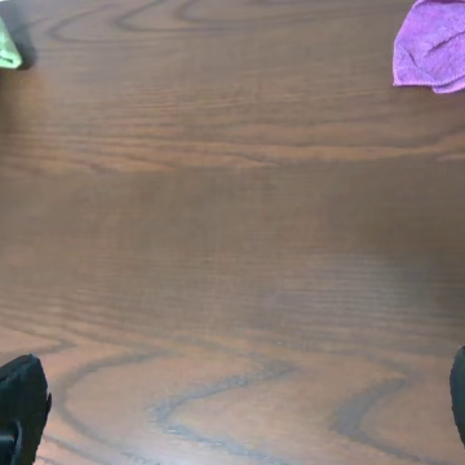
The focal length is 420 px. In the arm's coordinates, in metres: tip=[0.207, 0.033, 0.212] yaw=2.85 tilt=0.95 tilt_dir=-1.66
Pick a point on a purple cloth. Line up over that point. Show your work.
Purple cloth: at (463, 36)
Spot straight below the gripper: (324, 431)
Gap right in the picture ≈ 0.149 m
Gap up in the picture ≈ 0.305 m
Picture right, in the arm's axes = (cos(yaw), sin(yaw)) = (cos(2.85), sin(2.85)) = (-0.958, 0.287)
Picture up, in the arm's axes = (-sin(yaw), cos(yaw)) = (-0.287, -0.958)
Move = gap right · picture right + gap up · picture up = 0.149 · (-0.958, 0.287) + 0.305 · (-0.287, -0.958) = (-0.230, -0.249) m
Goal = tip + move = (0.207, 0.033) + (-0.230, -0.249) = (-0.023, -0.216) m
Length of the move = √((-0.230)² + (-0.249)²) = 0.339 m
Lined up to begin with (within 0.02 m)? 0.339 ≥ 0.02, so no
